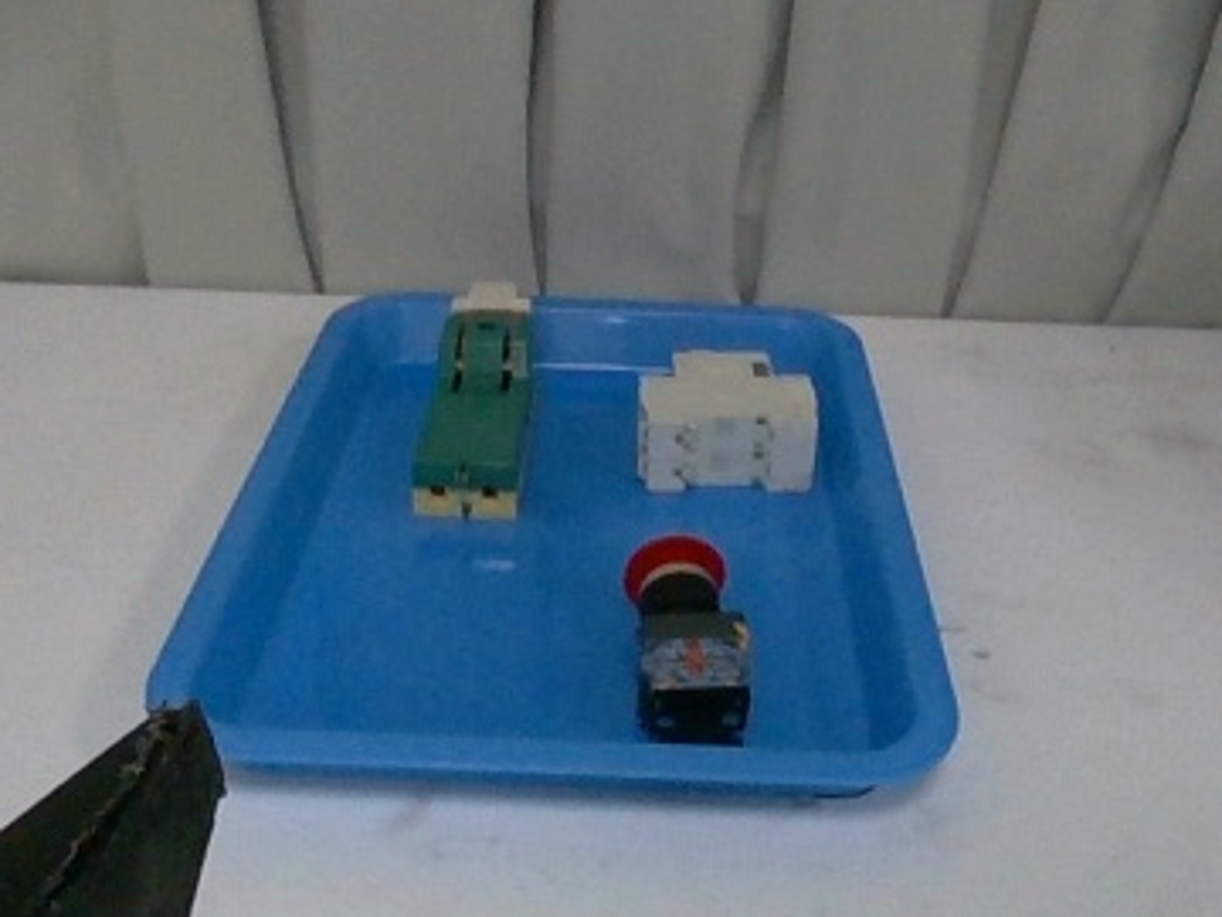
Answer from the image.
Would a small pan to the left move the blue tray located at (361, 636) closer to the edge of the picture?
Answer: no
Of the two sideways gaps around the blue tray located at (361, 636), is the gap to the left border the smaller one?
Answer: yes
